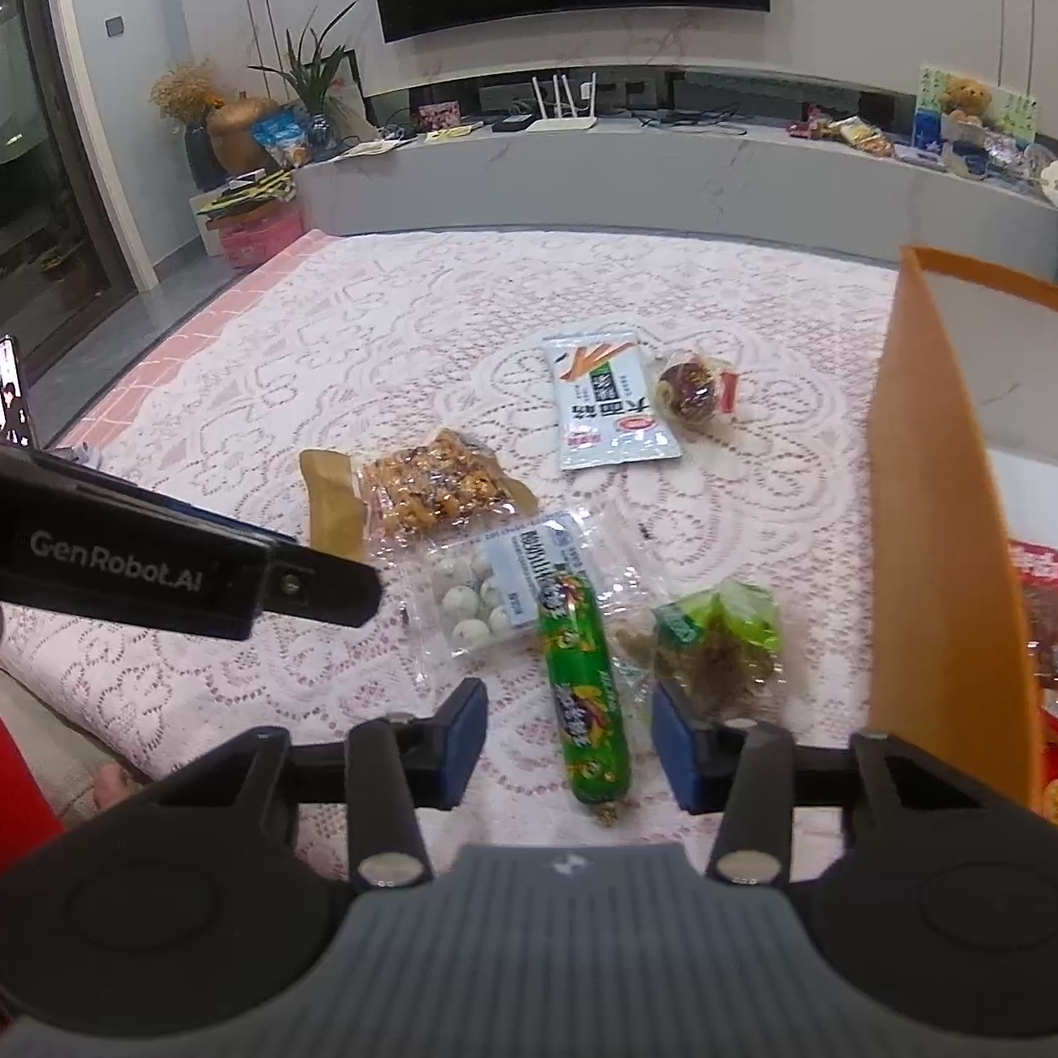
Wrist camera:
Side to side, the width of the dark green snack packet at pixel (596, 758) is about 0.021 meters.
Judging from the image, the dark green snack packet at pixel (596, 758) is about 0.086 meters long.
